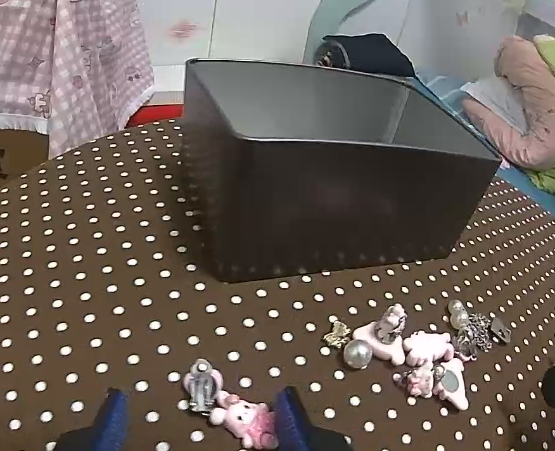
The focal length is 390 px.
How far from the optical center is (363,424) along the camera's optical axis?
0.421 ft

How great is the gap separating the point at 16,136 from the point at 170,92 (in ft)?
1.88

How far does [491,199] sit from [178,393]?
293 millimetres

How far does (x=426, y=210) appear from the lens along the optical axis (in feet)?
0.59

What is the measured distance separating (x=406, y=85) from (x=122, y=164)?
0.19 m

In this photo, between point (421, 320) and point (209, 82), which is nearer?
point (421, 320)

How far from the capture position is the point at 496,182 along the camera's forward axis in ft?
1.09

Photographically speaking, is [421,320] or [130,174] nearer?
[421,320]

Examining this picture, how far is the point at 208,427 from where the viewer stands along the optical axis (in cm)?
11.5

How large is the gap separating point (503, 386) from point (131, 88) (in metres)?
1.14

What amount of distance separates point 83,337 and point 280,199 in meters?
0.09

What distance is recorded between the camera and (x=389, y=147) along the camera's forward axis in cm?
14.6

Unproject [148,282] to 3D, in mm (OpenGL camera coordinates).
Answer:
(-54, -24, -158)

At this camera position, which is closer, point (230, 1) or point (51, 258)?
point (51, 258)

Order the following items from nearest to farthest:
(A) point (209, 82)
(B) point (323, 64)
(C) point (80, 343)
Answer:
1. (C) point (80, 343)
2. (A) point (209, 82)
3. (B) point (323, 64)

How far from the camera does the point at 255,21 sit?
137.0 cm

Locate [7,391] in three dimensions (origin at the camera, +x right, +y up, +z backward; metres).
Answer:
(-0.094, -0.056, -0.105)

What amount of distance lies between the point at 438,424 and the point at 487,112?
5.108 ft

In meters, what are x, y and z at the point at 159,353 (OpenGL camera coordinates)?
(-0.043, -0.046, -0.133)

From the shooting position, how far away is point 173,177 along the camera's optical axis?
221 millimetres

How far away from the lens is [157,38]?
128.8 centimetres

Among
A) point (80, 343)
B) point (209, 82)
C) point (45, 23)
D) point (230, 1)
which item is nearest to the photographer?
point (80, 343)

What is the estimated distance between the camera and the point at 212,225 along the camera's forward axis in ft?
0.53
